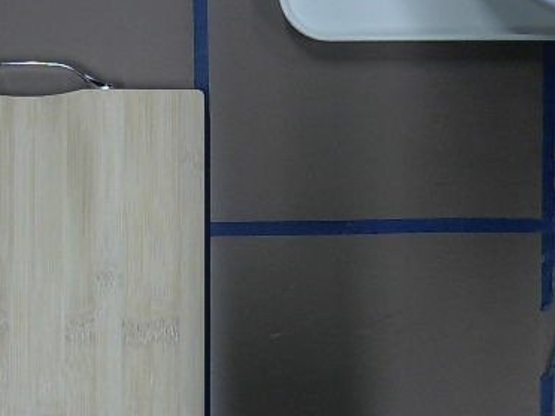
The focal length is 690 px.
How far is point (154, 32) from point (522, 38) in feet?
0.820

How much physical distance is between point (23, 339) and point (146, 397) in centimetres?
9.2

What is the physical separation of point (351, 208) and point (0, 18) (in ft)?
0.891

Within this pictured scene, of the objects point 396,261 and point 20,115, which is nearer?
point 20,115

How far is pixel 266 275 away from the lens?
47.8 cm

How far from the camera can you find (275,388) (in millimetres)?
482

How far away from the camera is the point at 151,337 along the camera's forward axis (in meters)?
0.462

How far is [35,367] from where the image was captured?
0.453 m

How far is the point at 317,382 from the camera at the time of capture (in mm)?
485

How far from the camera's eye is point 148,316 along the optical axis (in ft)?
1.512

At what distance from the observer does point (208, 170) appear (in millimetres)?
471

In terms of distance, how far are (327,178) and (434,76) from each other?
0.102m

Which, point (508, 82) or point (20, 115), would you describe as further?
point (508, 82)

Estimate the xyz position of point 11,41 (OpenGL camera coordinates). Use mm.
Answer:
(-180, 113, -453)

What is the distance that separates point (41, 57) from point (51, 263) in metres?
0.140

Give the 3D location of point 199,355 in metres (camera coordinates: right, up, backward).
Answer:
(-0.053, -0.100, -0.467)

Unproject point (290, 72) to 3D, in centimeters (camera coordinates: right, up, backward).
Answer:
(0.8, 9.3, -47.5)

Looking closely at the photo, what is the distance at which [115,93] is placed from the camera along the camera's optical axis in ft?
1.487

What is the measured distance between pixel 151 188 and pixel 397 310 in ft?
0.622

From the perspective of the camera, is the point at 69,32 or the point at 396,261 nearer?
the point at 69,32

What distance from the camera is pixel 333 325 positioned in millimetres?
484
